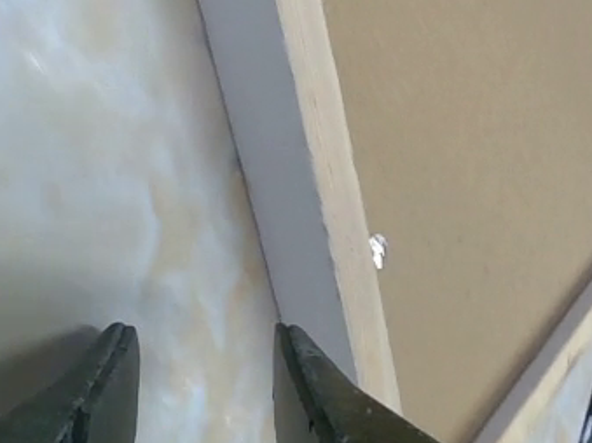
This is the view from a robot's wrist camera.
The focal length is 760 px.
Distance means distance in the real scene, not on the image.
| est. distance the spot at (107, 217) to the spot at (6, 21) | 0.041 meters. |
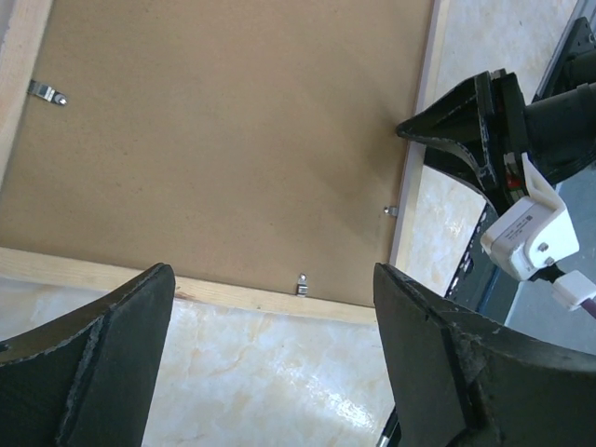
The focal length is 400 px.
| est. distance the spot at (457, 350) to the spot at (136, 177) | 0.225 meters. |
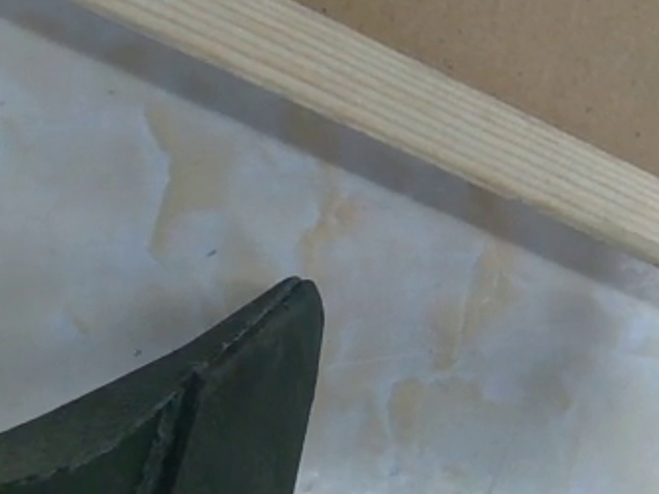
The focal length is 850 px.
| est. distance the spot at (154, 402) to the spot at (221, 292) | 0.071 meters. |
